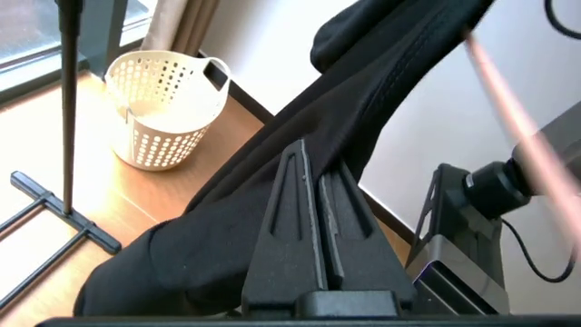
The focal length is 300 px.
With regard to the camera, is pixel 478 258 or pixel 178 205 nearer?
pixel 478 258

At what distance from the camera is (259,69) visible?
136.2 cm

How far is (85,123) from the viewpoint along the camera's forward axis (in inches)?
43.32

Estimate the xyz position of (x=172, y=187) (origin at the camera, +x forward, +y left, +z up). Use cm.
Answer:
(114.4, 45.2, -9.3)

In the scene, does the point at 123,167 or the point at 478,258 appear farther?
the point at 123,167

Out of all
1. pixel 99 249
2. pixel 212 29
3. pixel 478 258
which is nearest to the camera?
pixel 478 258

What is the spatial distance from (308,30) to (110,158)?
907 mm

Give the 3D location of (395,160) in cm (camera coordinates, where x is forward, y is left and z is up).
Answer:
(142.6, -52.2, 1.6)

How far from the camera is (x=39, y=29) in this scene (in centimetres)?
100.1

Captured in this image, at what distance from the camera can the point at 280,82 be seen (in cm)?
136.6

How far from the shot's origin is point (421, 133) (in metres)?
1.30

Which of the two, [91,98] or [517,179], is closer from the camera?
[517,179]

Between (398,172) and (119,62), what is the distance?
1.27 metres

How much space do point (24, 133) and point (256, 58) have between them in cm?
90.5

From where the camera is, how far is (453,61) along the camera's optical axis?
1.09m

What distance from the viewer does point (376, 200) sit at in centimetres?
160.9

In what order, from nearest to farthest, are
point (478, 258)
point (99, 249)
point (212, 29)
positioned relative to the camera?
point (478, 258) < point (99, 249) < point (212, 29)

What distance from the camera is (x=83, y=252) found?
0.89m

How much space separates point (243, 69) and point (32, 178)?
35.79 inches

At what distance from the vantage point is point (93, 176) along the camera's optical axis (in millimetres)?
1011

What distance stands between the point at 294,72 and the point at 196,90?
444 millimetres

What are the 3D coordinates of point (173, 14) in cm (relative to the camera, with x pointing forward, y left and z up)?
(102.3, 40.0, 52.2)

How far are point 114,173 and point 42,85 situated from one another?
1.412 feet
